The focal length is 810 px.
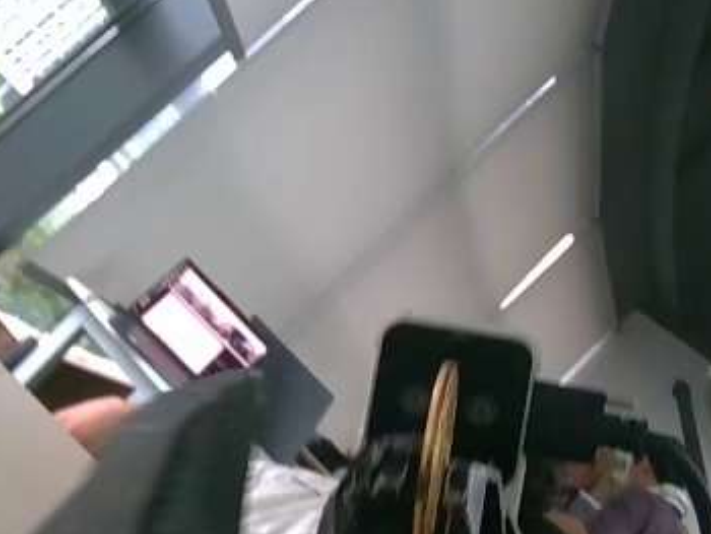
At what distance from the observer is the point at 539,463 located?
0.635ft

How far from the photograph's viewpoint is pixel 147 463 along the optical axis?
0.248 feet

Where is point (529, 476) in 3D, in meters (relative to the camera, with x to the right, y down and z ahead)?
(0.044, 0.052, 0.193)

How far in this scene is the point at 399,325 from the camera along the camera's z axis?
7.73 inches

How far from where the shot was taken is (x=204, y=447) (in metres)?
0.08

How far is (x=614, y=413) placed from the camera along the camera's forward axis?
0.625ft

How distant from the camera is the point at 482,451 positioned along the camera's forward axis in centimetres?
18.3

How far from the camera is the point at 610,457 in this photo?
202 millimetres

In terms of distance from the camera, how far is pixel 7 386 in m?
0.66

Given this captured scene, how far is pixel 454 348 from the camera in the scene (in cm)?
19.1
